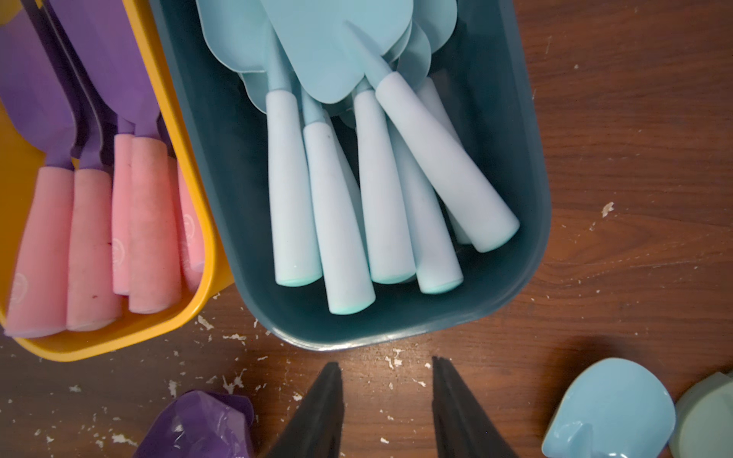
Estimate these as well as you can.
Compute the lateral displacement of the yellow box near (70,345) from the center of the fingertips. left: 7.6 inches
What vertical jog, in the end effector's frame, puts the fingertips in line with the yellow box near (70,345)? down: 1.8 inches
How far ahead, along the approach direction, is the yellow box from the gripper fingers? 2.0 inches
